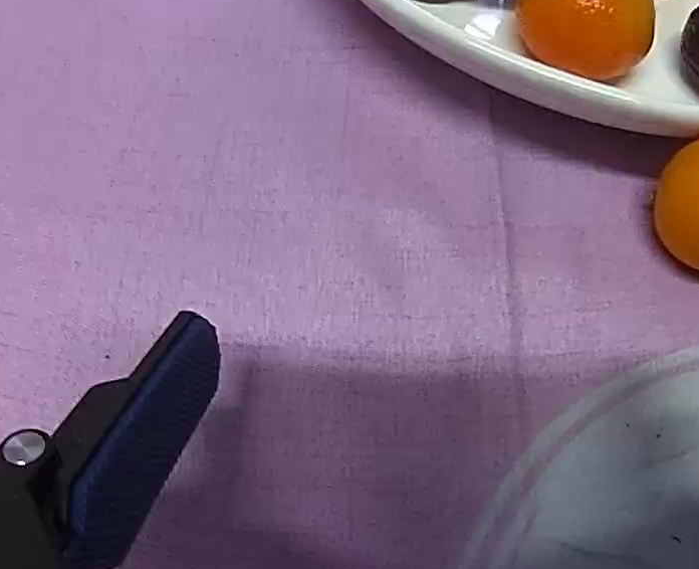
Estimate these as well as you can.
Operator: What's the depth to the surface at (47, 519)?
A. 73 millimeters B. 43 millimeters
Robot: A
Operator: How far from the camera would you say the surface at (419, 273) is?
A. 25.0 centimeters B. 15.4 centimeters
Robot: B
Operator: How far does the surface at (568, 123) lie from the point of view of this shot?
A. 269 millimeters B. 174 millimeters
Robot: B
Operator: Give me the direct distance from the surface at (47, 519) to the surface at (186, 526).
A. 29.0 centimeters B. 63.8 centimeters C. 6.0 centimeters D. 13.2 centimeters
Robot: C
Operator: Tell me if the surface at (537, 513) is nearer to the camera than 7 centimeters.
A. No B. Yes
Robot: A
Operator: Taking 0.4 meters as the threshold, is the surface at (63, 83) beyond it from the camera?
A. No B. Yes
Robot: A
